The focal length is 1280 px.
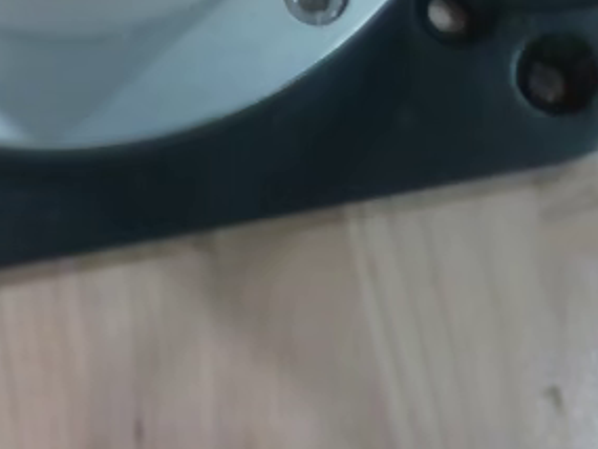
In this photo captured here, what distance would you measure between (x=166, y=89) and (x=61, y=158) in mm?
16

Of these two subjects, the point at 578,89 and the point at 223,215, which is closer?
the point at 223,215

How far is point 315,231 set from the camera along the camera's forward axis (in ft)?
0.613

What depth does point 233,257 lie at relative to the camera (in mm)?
184

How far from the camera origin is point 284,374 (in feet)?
0.602

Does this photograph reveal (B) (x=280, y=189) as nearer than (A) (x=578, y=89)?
Yes

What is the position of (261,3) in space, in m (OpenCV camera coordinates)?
(-0.004, -0.025, 0.143)

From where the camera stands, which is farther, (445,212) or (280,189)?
(445,212)

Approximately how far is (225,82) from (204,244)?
0.103 feet

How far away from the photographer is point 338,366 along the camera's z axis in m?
0.185

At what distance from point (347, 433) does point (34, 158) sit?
61mm

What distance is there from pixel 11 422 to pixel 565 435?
8.0 centimetres

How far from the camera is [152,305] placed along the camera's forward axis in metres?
0.181

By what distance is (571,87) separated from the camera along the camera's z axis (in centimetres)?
19.4

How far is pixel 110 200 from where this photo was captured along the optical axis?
6.40 inches

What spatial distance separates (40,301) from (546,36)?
0.272ft

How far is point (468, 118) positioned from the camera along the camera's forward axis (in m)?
0.188

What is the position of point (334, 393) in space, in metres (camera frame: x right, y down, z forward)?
(0.005, 0.024, 0.184)

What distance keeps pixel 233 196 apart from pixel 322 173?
0.067 feet

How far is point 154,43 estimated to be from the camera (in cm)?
14.1

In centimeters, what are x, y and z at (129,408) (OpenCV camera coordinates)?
(-2.4, 2.6, 17.9)
